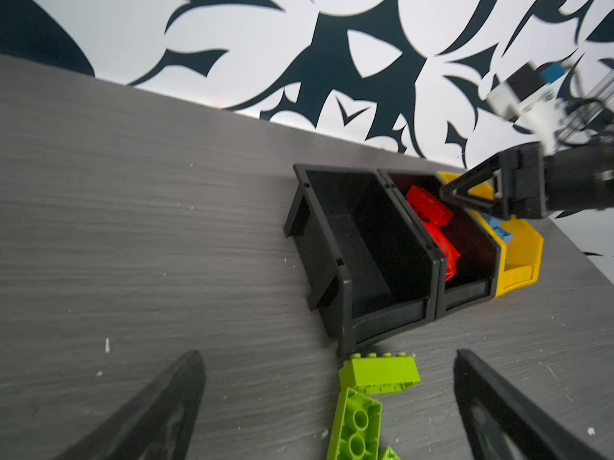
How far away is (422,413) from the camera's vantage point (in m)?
0.24

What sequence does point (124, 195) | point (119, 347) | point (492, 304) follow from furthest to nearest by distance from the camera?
1. point (492, 304)
2. point (124, 195)
3. point (119, 347)

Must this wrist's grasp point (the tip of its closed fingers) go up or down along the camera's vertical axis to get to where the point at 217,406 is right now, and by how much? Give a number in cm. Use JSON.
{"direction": "down", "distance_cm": 7.6}

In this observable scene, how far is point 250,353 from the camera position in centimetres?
23.0

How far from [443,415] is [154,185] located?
0.38 meters

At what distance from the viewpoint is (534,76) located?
0.23 m

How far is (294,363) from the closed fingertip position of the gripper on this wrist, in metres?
0.15

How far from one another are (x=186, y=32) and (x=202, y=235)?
1.100ft

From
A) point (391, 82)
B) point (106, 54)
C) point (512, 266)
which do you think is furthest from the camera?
point (391, 82)

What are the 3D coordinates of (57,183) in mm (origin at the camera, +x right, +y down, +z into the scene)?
(-253, -45, 281)

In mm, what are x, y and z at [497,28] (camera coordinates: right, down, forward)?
(377, -373, 467)

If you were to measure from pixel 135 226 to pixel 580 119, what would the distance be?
0.99 metres

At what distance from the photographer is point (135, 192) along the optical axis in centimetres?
30.1

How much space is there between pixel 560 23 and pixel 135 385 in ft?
2.82

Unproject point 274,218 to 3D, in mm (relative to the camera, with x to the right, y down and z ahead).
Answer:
(-40, -15, 337)

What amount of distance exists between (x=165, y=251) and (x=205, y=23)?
357 mm

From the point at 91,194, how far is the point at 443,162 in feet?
2.40

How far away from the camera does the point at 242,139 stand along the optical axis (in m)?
0.43

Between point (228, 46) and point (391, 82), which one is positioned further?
point (391, 82)

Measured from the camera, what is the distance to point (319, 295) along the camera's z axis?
243 millimetres

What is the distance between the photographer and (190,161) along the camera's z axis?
1.173 ft

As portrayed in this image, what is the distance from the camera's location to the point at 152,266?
9.99 inches

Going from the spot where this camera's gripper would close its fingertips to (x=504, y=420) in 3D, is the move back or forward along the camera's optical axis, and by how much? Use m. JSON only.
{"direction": "back", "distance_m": 0.029}

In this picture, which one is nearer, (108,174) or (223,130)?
(108,174)

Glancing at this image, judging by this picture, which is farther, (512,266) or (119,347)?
(512,266)

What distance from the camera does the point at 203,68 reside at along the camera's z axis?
452 mm

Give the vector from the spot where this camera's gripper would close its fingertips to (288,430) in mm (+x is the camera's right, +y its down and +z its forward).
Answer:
(-20, 96, 108)
